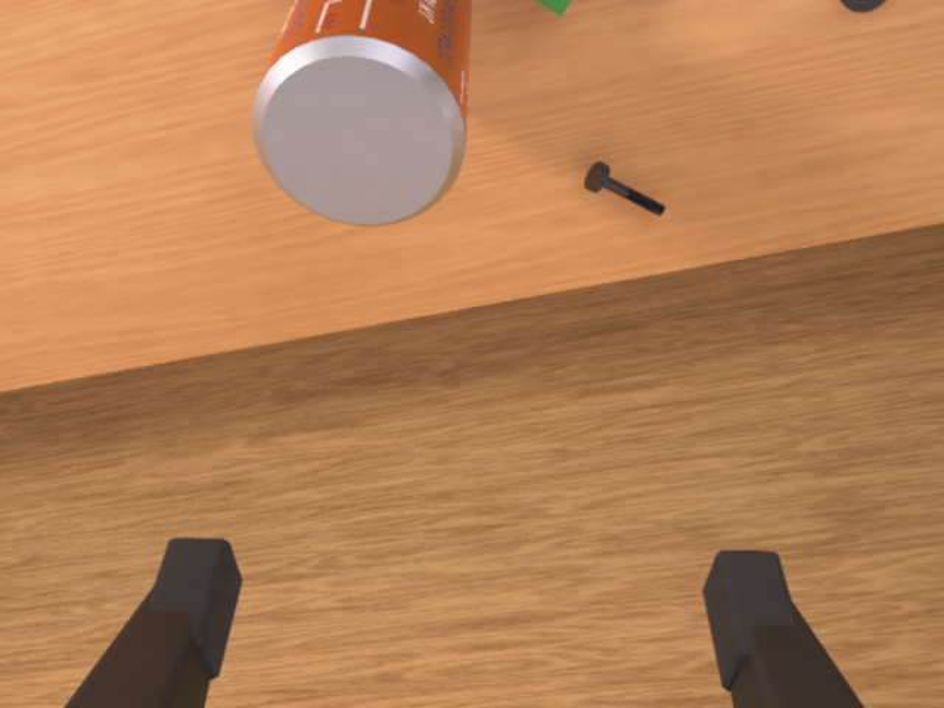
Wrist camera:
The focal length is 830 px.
Along where the gripper points, the separation between its tips and the can @ (366, 106) is 15.9 centimeters.
Measured sideways from the fingers, the position of the can @ (366, 106) is 3.4 centimeters to the left.
With respect to the gripper tips, the lateral displacement of the bolt @ (602, 180) is 5.6 centimeters to the right.
In the photo, pixel (522, 148) is found to the right of the gripper.
To line up with pixel (356, 165), the gripper must shift left.
The approach-axis offset between the TCP and the bolt @ (602, 180) is 27.0 centimeters.
